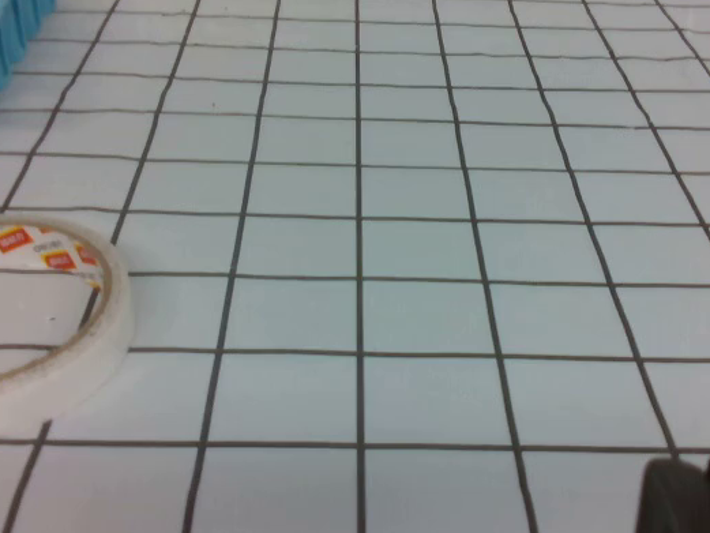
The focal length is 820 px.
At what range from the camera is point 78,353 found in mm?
255

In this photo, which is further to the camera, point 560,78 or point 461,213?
point 560,78

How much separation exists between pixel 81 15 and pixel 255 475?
1.122ft

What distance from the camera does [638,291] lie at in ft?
1.039

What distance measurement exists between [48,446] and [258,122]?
0.669 feet

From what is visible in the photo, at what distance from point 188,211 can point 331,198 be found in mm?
61

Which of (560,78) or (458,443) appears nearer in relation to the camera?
(458,443)

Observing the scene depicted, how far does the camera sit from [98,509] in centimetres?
23.2

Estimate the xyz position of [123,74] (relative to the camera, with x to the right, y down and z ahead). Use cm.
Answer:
(-12.0, -10.0, 43.4)

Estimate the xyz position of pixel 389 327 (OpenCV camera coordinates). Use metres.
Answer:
(0.012, 0.022, 0.295)

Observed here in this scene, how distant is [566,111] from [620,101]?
0.107ft

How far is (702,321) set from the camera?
12.00 inches

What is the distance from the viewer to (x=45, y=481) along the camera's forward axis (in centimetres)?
23.8

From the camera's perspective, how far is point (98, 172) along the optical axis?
364 millimetres

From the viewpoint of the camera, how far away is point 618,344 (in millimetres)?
293

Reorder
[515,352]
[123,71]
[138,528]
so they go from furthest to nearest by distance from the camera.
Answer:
1. [123,71]
2. [515,352]
3. [138,528]

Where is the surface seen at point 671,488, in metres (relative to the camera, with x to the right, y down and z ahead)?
(0.039, 0.027, 0.101)

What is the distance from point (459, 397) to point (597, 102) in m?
0.226

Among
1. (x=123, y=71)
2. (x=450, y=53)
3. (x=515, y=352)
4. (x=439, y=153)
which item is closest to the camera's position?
(x=515, y=352)

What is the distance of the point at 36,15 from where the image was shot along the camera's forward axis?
0.462 metres

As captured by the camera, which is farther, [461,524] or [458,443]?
[458,443]

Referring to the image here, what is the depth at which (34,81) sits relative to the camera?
1.387 feet

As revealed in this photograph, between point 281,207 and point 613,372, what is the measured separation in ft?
0.494
